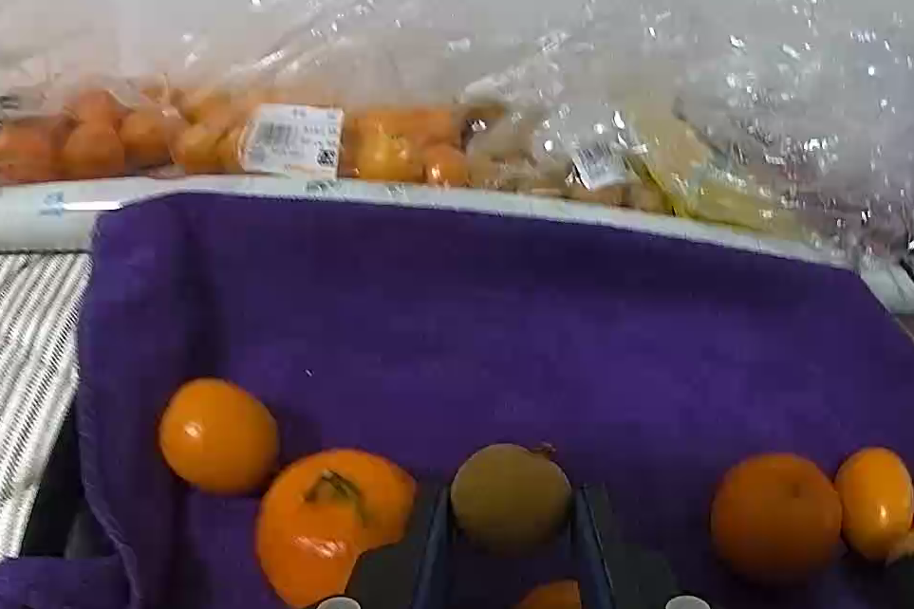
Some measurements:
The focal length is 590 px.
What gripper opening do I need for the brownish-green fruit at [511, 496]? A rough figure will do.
24 mm.
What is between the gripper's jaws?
A round brownish-green fruit
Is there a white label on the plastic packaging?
Yes, there are white labels on the clear plastic packaging.
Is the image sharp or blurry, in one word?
Blurry
